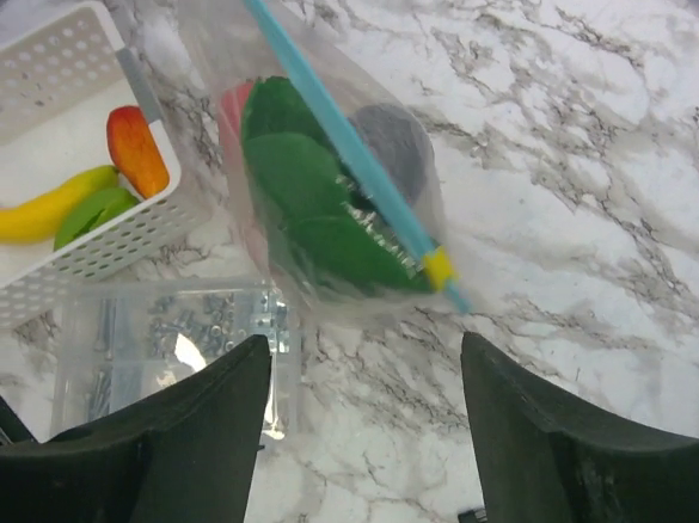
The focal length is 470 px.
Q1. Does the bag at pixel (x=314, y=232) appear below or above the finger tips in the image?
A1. In the image, the bag at pixel (x=314, y=232) is above the finger tips.

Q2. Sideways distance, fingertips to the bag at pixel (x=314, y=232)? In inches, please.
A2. Best guess: 1.0 inches left.

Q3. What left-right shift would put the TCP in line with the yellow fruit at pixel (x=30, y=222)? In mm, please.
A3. Maybe 317 millimetres left.

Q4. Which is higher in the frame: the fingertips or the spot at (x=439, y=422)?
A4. The fingertips are higher in the frame.

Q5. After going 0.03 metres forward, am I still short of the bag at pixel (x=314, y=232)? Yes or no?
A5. yes

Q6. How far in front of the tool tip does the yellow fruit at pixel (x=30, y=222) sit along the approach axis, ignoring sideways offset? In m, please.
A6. Roughly 0.237 metres ahead of the tips.

